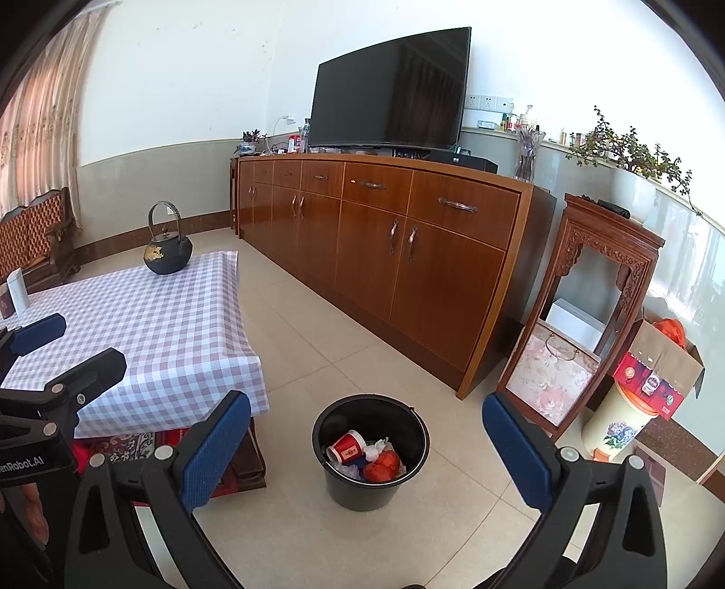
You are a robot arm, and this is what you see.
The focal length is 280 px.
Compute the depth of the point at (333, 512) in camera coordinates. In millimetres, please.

559 millimetres.

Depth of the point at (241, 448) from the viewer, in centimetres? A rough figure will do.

Depth: 50 centimetres.

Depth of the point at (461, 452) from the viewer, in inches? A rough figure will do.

Around 29 inches.

